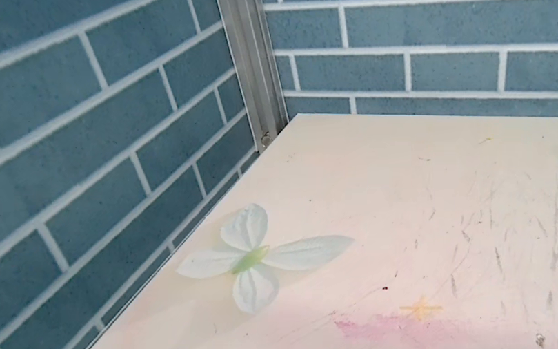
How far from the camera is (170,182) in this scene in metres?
0.438

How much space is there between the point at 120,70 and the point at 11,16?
79mm

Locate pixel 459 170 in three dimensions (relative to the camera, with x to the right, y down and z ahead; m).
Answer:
(0.145, -0.003, 0.359)

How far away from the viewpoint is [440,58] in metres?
0.453

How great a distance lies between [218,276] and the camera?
0.320 metres

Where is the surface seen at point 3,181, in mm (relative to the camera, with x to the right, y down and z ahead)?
(-158, 8, 318)

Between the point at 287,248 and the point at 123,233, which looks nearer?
the point at 287,248

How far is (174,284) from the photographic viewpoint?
0.324 meters

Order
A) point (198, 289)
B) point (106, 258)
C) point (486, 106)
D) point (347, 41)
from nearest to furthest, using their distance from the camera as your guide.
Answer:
1. point (198, 289)
2. point (106, 258)
3. point (486, 106)
4. point (347, 41)

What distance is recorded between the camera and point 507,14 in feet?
1.339

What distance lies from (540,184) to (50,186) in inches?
13.30

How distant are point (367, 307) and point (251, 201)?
0.160 meters

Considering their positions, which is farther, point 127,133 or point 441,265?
point 127,133

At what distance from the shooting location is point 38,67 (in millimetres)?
340

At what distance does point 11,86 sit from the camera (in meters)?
0.326

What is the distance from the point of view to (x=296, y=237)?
0.335 meters

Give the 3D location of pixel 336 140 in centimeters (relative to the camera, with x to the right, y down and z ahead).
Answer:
(5.7, -2.7, 45.0)

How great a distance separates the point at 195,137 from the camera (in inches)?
18.42

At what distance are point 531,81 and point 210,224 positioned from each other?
0.316 m

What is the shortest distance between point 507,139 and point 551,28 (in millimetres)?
101

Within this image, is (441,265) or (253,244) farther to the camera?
(253,244)

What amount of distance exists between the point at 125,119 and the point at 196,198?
9.9cm

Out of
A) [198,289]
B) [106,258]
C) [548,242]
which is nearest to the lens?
[548,242]
